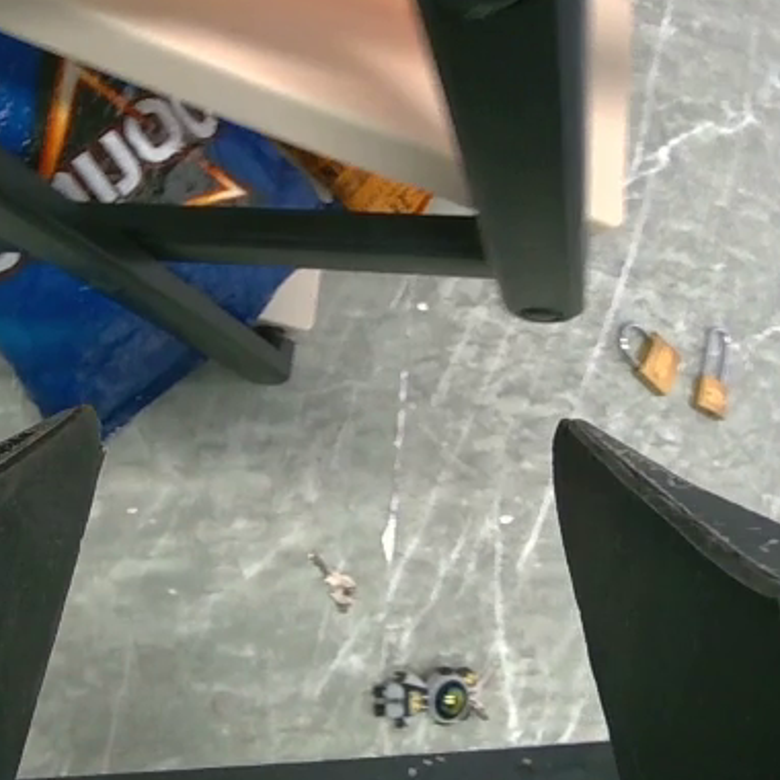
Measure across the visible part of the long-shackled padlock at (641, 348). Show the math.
True span: about 5.6 cm
Opposite edges: (620, 327), (674, 381)
Span in the image = sqrt((674 - 620)^2 + (381 - 327)^2) = 76 px
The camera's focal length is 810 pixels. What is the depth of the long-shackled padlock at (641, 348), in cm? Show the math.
Distance = focal length * true span / span in the image = 810 * 5.6 / 76 = 59.7 cm
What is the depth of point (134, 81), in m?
0.183
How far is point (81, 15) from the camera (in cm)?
16.9
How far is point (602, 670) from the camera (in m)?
0.119
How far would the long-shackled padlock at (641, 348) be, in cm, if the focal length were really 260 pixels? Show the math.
Distance = focal length * true span / span in the image = 260 * 5.6 / 76 = 19.2 cm
